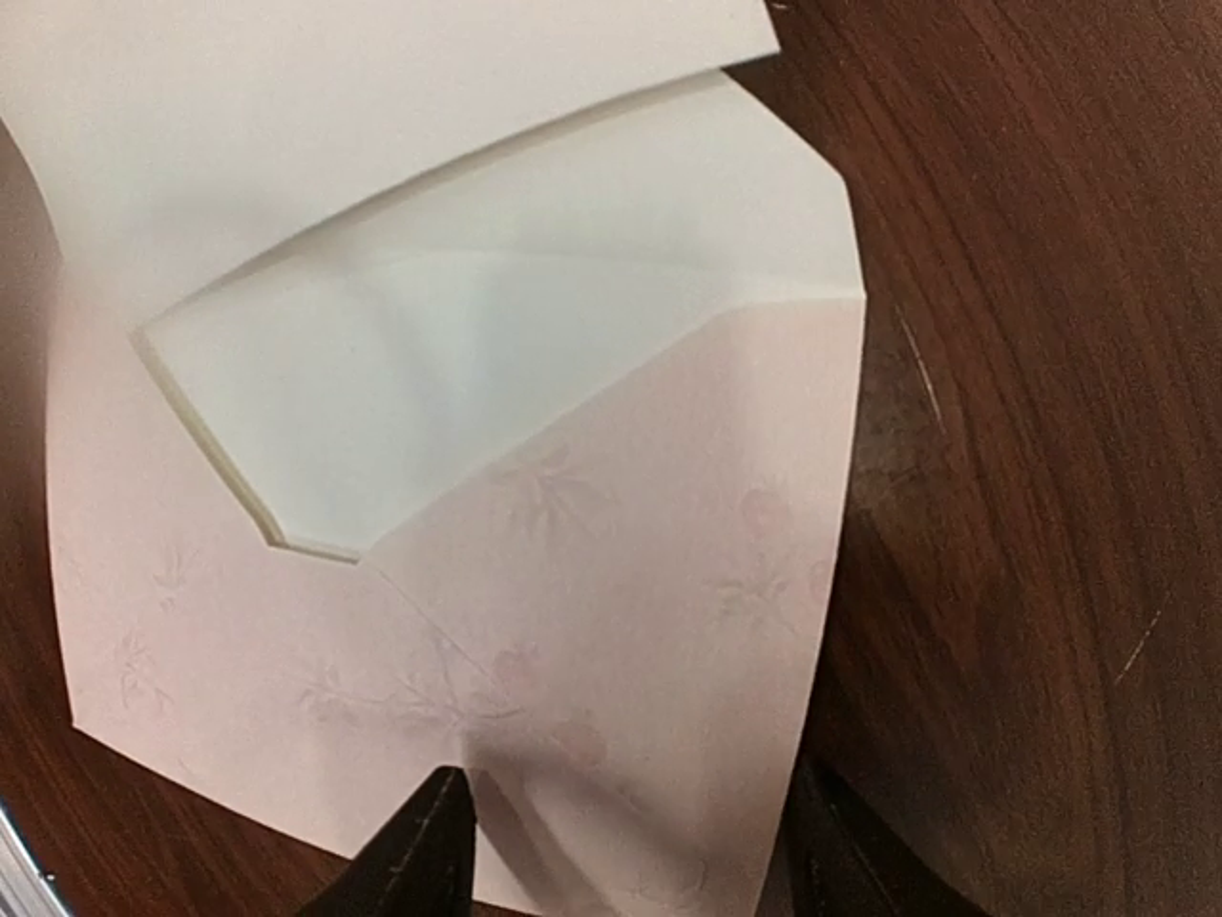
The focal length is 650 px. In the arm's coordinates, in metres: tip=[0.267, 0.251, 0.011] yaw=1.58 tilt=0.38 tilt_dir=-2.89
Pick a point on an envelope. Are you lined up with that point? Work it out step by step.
Envelope: at (447, 457)
Going straight down, the gripper lands at: (631, 795)
Gap right in the picture ≈ -0.027 m
Gap up in the picture ≈ 0.054 m
Picture right, in the arm's axes = (cos(yaw), sin(yaw)) = (cos(1.58), sin(1.58)) = (-0.009, 1.000)
Picture up, in the arm's axes = (-sin(yaw), cos(yaw)) = (-1.000, -0.009)
Move = gap right × picture right + gap up × picture up = -0.027 × (-0.009, 1.000) + 0.054 × (-1.000, -0.009) = (-0.054, -0.027) m
Goal = tip + move = (0.267, 0.251) + (-0.054, -0.027) = (0.213, 0.224) m
Length of the move = √((-0.054)² + (-0.027)²) = 0.060 m
Lined up (within 0.02 m)? 0.060 ≥ 0.02, so no
